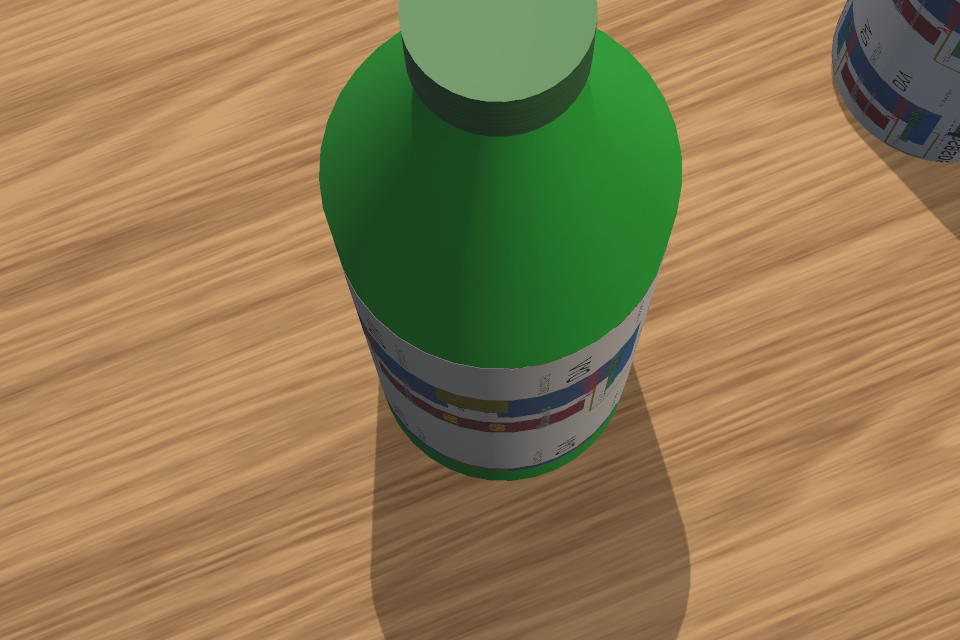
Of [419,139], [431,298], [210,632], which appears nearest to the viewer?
[419,139]

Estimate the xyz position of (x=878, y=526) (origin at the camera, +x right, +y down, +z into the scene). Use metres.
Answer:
(0.107, 0.056, 0.410)

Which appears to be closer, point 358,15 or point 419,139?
point 419,139

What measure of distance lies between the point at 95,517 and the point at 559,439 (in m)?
0.13

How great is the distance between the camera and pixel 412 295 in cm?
27.6

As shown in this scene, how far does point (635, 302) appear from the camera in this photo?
11.72 inches

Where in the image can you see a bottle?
[501,225]

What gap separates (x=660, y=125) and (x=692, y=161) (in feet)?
0.53

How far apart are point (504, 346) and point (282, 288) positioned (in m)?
0.16

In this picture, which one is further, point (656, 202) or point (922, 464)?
point (922, 464)

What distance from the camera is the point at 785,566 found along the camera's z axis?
40.8 cm

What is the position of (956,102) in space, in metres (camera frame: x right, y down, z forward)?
(0.124, -0.057, 0.397)

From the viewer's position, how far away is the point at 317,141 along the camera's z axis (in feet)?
1.46

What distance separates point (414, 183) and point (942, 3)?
16.8 cm

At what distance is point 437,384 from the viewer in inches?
12.68

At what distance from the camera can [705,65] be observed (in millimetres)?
449

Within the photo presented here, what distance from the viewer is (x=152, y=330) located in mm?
429

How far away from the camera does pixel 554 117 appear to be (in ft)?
0.78
